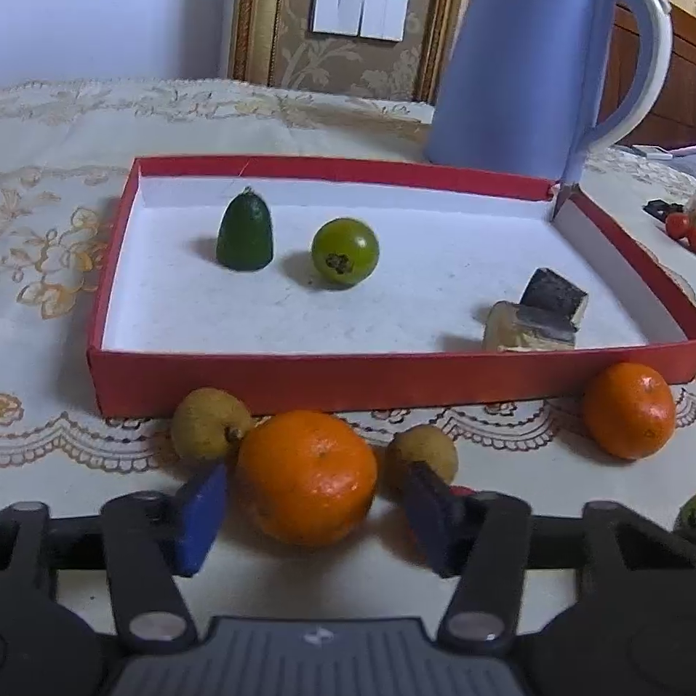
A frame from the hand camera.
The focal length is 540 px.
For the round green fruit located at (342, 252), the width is 1.3 inches.
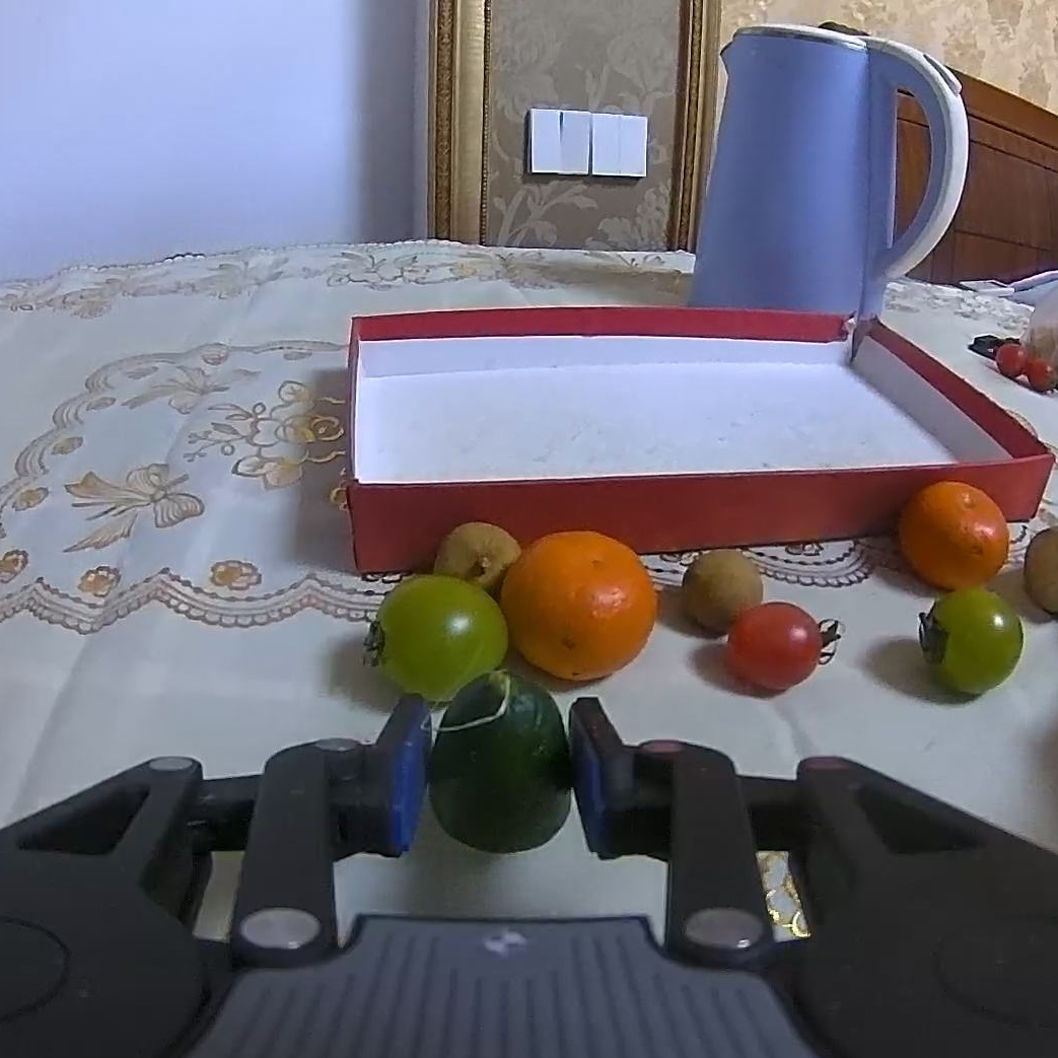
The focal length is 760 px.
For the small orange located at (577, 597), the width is 1.6 inches.
